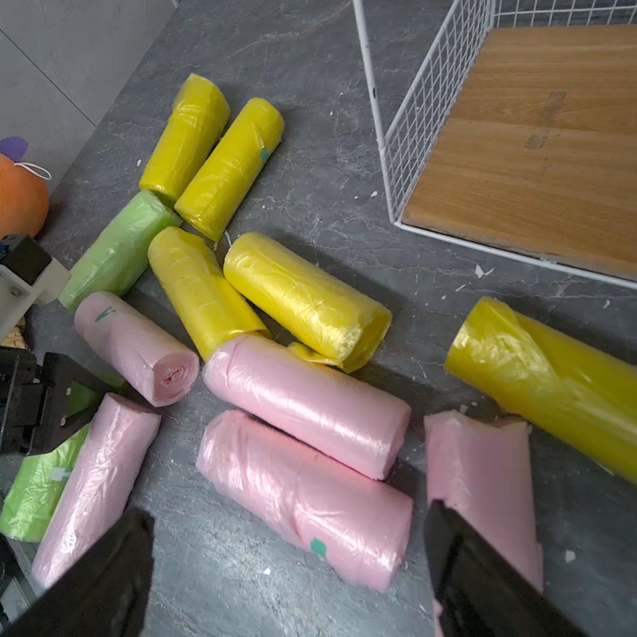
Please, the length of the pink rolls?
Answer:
Roughly 13.7 cm.
